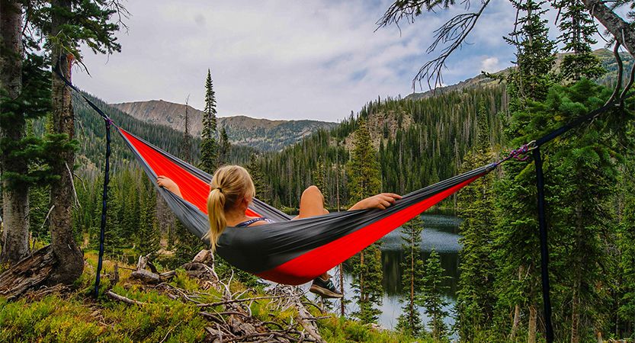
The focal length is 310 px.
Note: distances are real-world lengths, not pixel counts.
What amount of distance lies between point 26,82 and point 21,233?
190 centimetres

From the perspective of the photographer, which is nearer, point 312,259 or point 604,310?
point 312,259

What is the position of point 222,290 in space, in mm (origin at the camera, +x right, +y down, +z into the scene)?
(-1166, 1471, 3793)

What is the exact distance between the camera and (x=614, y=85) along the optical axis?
77.5 inches

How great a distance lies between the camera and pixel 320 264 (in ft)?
6.37

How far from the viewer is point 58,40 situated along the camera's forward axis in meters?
2.89

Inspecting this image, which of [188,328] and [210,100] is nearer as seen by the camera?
[188,328]

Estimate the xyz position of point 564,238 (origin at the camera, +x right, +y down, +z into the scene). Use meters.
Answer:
(5.52, 1.51, 6.88)

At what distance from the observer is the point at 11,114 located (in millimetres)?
3539

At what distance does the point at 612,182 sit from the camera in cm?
604

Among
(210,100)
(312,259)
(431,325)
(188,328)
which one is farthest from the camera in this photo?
(210,100)

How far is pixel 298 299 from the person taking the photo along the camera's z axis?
369 cm

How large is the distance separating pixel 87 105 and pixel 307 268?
307 centimetres

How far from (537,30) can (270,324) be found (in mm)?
9095

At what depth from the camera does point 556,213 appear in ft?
21.4

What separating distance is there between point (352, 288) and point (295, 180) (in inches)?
1579

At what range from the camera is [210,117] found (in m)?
16.0

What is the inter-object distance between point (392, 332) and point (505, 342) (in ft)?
18.3

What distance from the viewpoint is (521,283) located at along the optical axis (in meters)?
7.06

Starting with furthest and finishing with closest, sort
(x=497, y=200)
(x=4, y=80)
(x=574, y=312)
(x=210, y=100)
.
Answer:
(x=210, y=100)
(x=497, y=200)
(x=574, y=312)
(x=4, y=80)

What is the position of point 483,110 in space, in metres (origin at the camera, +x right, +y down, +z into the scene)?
(23.92, -8.72, 44.28)

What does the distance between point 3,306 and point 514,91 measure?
9772 mm

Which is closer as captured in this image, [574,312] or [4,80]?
[4,80]
